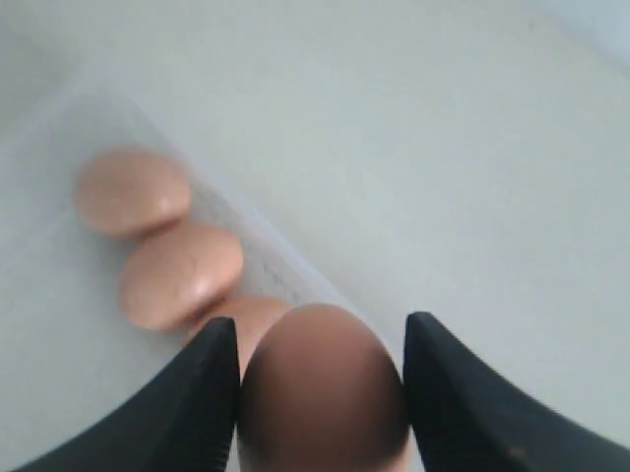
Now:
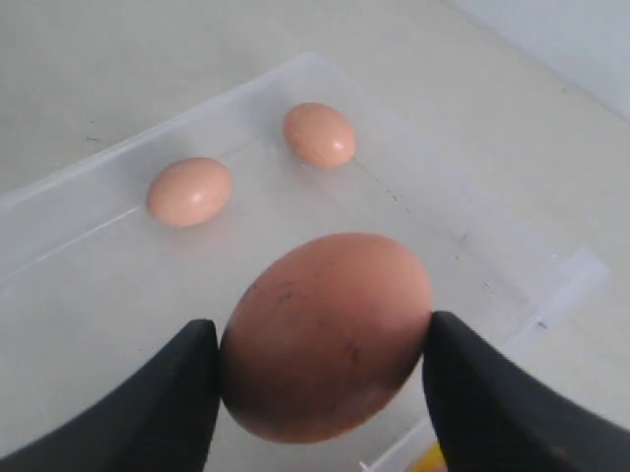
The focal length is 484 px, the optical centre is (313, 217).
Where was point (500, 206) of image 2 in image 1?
[424, 252]
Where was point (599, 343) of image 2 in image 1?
hidden
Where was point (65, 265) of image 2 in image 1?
out of view
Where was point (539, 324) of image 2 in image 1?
hidden
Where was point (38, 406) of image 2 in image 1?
out of view
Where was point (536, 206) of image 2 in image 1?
[477, 244]
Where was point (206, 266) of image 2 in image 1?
out of view
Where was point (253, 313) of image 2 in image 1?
moved
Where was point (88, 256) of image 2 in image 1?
out of view
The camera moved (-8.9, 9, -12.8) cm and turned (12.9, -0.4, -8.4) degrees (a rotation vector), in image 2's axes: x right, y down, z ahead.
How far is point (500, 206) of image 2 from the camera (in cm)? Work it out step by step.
Match in image 1: (424, 252)
Lens distortion: small
Without the rotation = (424, 252) rotated by (-12.9, 0.4, 8.4) degrees = (418, 382)
Parallax in y = 382 - 206 = 176 px
Pixels from centre = 382 - 217 = 165 px
Depth = (focal length * move down - pixels from centre * move ahead) / parallax = (484 * 9 - 165 * (-12.8)) / 176 = (4356 - (-2112)) / 176 = 6468 / 176 = 36.8 cm
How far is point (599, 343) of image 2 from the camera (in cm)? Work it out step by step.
Match in image 1: hidden, so can't triangulate
Depth ≈ 31.8 cm
